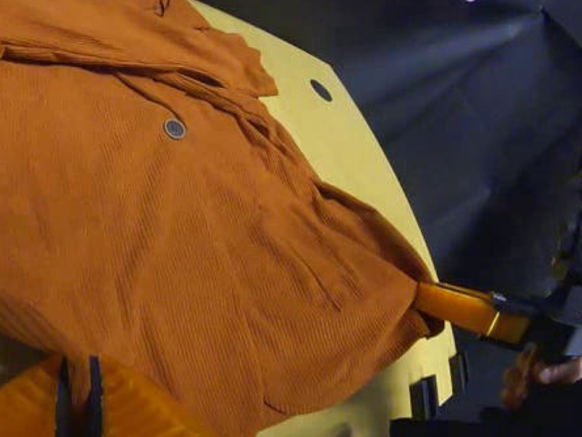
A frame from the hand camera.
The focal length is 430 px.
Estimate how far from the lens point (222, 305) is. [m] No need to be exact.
0.28 meters
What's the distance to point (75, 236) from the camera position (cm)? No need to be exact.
22 centimeters
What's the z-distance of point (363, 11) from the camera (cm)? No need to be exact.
74 centimeters
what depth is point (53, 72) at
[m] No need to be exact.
0.28 meters
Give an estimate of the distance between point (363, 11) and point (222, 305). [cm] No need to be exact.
72 centimeters
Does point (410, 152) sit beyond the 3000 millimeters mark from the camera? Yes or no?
no
